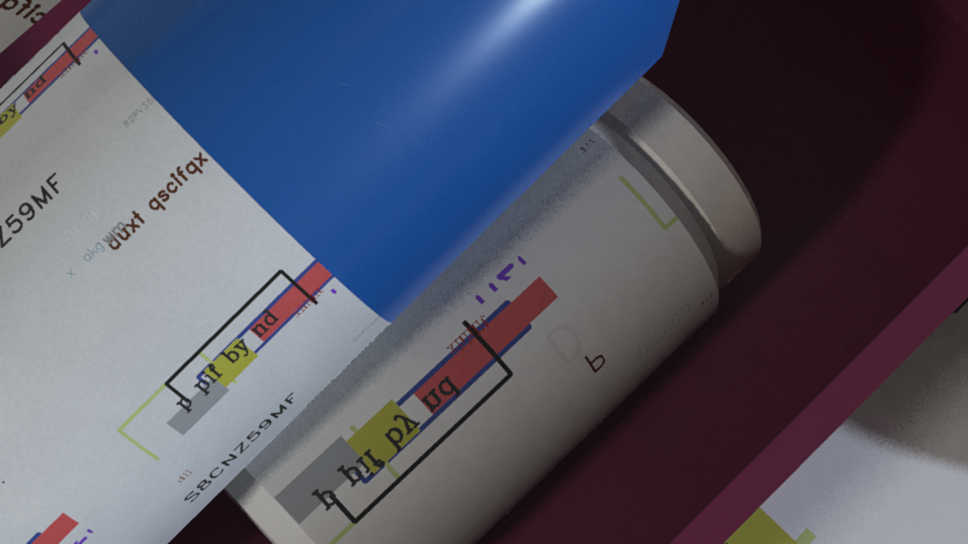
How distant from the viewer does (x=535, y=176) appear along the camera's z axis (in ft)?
1.140

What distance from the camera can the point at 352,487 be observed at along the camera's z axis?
37.7cm

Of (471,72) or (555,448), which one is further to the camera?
(555,448)

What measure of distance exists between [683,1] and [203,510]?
191 millimetres

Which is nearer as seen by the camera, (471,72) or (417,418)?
(471,72)

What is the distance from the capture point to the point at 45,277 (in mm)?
310

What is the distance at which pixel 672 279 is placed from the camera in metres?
0.400

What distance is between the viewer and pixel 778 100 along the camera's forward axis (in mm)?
478

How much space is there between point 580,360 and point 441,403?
34 mm

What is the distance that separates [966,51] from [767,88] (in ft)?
0.187

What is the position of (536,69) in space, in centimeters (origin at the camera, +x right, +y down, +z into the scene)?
(1.0, -3.7, 32.3)

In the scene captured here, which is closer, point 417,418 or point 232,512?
point 417,418

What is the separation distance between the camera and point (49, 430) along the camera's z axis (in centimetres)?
31.2

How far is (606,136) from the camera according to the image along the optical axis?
400mm

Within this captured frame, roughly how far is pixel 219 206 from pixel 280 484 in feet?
0.282

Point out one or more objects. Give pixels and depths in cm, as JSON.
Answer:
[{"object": "jar", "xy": [516, 342], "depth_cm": 38.7}]

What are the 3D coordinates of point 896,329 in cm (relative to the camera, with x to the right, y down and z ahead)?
(8.0, 1.1, 34.0)

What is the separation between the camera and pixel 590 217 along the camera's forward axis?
39.2 cm
